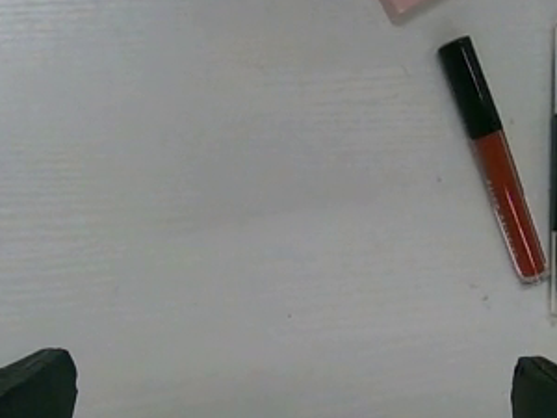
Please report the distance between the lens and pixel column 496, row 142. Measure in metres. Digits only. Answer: 0.285
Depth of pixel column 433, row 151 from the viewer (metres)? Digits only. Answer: 0.290
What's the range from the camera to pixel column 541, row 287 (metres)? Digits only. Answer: 0.303
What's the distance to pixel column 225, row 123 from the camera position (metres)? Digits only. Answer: 0.272
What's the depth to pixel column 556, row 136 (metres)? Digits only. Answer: 0.296
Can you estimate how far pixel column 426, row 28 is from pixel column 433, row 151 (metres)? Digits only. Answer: 0.047
